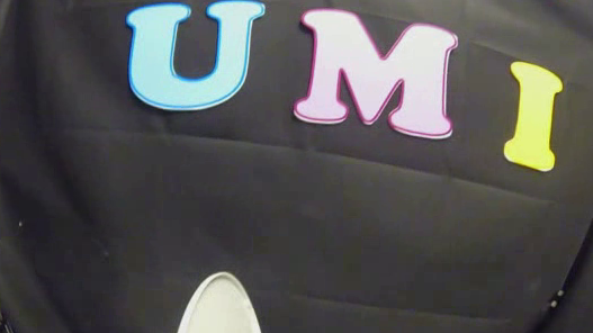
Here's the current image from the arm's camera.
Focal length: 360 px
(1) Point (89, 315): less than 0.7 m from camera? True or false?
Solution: False
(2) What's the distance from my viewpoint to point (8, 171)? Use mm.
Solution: About 890 mm
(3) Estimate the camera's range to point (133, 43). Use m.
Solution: About 0.833 m
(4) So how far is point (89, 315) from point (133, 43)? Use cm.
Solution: About 97.9 cm
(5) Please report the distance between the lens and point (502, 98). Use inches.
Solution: About 31.2 in
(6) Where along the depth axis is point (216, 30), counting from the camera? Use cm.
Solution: About 82.2 cm
